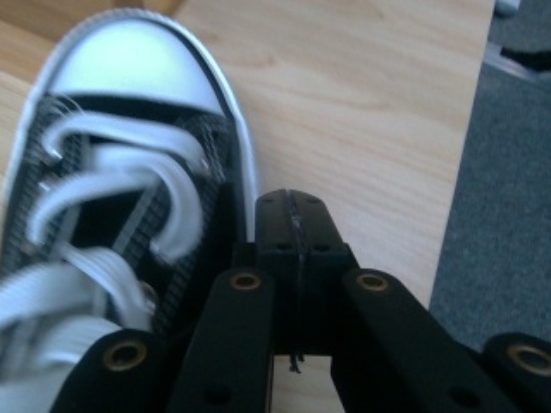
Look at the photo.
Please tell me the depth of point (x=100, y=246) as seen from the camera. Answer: Roughly 10.0 cm
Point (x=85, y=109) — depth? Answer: Roughly 11.8 cm
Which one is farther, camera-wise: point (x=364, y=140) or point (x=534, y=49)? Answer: Point (x=534, y=49)
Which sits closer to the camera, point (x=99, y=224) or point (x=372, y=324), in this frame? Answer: Point (x=372, y=324)
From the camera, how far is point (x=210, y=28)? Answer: Roughly 20.0 cm
